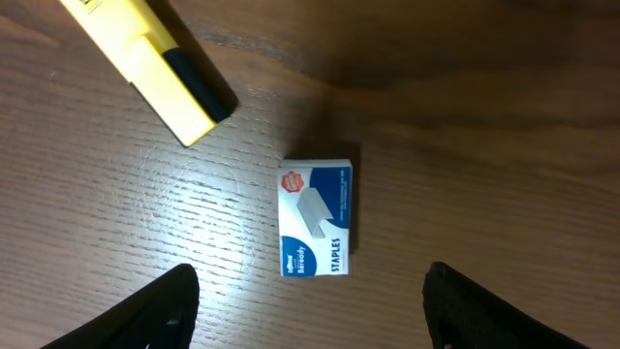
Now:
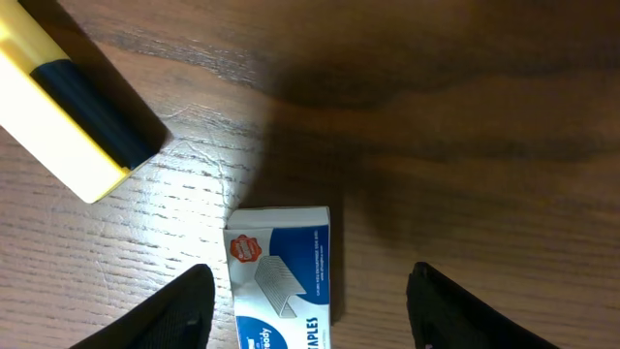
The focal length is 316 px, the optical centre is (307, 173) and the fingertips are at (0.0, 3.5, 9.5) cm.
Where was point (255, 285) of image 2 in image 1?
[296, 210]
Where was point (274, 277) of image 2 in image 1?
[311, 204]
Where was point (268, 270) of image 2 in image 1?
[307, 199]
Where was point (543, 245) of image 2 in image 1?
[503, 194]
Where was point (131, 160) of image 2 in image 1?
[216, 116]
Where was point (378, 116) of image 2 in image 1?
[387, 95]
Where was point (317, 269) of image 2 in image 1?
[341, 199]
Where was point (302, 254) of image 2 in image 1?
[332, 188]
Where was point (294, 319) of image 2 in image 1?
[322, 239]
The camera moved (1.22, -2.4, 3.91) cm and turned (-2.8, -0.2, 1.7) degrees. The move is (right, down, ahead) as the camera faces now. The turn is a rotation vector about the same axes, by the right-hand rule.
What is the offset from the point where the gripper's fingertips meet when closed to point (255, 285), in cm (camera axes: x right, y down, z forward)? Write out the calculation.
Match in image 1: (296, 210)
Lens distortion: small
With the camera's turn undone = (296, 210) rotated by (2.8, 0.2, -1.7) degrees = (298, 195)
Parallax in y = 195 - 285 = -90 px
Pixels from centre = 195 - 173 = 22 px
Depth = (focal length * move down - pixels from centre * move ahead) / parallax = (316 * (-2.4) - 22 * 3.91) / (-90) = (-758.4 - 86.02) / (-90) = -844.42 / (-90) = 9.4 cm
Right of the camera = (x - centre x) * depth / focal length = (255 - 307) * 9.4 / 316 = -1.5 cm
Down from the camera = (y - centre y) * depth / focal length = (285 - 173) * 9.4 / 316 = 3.3 cm
From the fingertips = (right, down, depth) - fingertips = (-1.5, 3.3, 9.4) - (0.0, 3.5, 9.5) = (-1.5, -0.2, -0.1) cm
Between the fingers? yes
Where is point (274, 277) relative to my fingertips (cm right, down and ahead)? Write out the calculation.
Match in image 1: (311, 204)
Lens distortion: small
With the camera's turn undone = (311, 204) rotated by (2.8, 0.2, -1.7) degrees = (313, 188)
Parallax in y = 188 - 277 = -89 px
Pixels from centre = 188 - 173 = 15 px
Depth = (focal length * move down - pixels from centre * move ahead) / parallax = (316 * (-2.4) - 15 * 3.91) / (-89) = (-758.4 - 58.65) / (-89) = -817.05 / (-89) = 9.2 cm
Right of the camera = (x - centre x) * depth / focal length = (274 - 307) * 9.2 / 316 = -1.0 cm
Down from the camera = (y - centre y) * depth / focal length = (277 - 173) * 9.2 / 316 = 3.0 cm
From the fingertips = (right, down, depth) - fingertips = (-1.0, 3.0, 9.2) - (0.0, 3.5, 9.5) = (-1.0, -0.5, -0.3) cm
Between the fingers? yes
